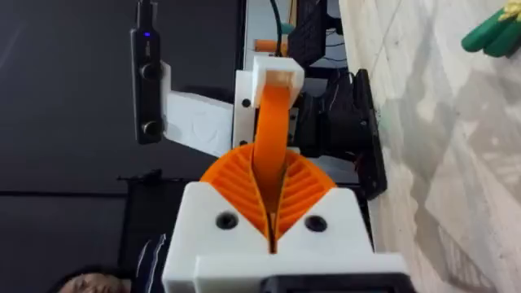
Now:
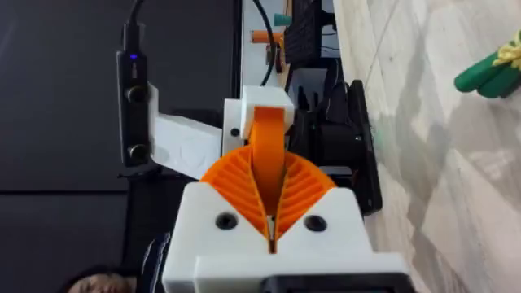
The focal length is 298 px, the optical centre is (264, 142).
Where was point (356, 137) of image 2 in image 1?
[362, 122]
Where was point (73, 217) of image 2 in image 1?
[70, 219]
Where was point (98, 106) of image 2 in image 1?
[101, 108]
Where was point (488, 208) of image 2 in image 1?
[494, 168]
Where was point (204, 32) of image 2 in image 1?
[209, 39]
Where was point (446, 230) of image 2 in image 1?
[452, 199]
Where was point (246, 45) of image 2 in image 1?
[249, 53]
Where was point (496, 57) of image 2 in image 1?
[502, 12]
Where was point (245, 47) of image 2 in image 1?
[248, 55]
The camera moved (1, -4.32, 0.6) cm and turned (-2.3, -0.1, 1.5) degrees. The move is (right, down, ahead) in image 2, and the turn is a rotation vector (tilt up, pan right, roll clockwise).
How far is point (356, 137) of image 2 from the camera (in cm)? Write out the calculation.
Same point in image 1: (362, 122)
Lens distortion: small
Without the rotation = (362, 122) rotated by (2.3, 0.1, -1.5) degrees = (362, 107)
Disparity in y = 107 - 137 = -30 px
Pixels from centre = 107 - 142 = -35 px
Depth = (focal length * move down - pixels from centre * move ahead) / disparity = (298 * (-4.32) - (-35) * 0.6) / (-30) = (-1287.36 - (-21)) / (-30) = -1266.36 / (-30) = 42.2 cm
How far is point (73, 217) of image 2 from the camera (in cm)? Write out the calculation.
Same point in image 1: (70, 219)
Lens distortion: small
Without the rotation = (70, 219) rotated by (2.3, 0.1, -1.5) degrees = (75, 211)
Disparity in y = 211 - 217 = -6 px, too small to triangulate
Depth ~ 209.9 cm
